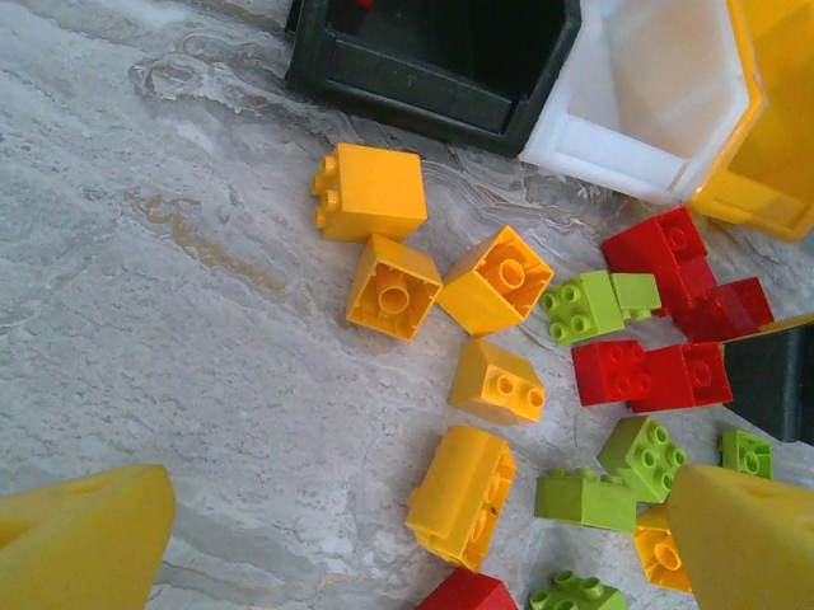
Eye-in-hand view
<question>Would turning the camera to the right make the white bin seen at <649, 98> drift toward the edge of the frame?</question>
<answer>no</answer>
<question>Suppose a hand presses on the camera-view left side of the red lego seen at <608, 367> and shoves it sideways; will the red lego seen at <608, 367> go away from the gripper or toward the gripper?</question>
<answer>away from the gripper</answer>
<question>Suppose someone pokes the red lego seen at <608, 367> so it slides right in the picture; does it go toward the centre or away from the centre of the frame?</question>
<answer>away from the centre</answer>
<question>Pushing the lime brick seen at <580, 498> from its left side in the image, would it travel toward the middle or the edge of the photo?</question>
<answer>the edge</answer>
